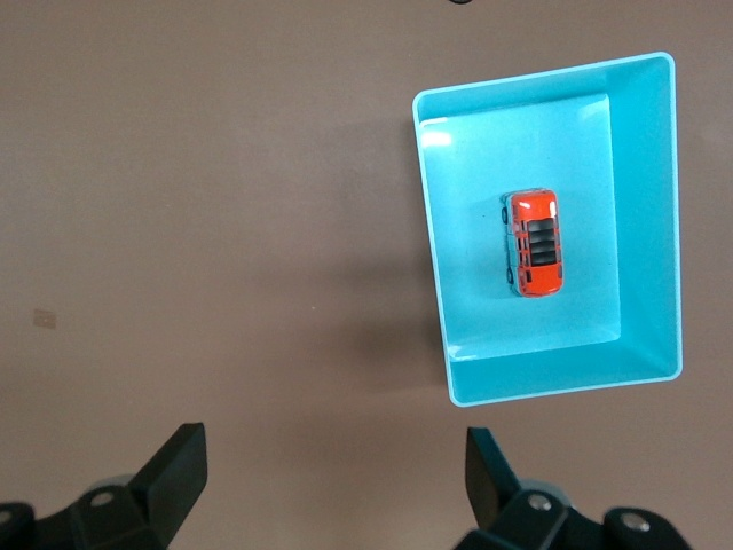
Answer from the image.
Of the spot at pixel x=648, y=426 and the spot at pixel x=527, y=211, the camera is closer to the spot at pixel x=527, y=211.
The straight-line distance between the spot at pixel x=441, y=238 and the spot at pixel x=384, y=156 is 11.9cm.
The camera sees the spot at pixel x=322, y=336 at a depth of 56.2cm.
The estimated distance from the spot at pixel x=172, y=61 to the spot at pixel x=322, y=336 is 37.0cm.
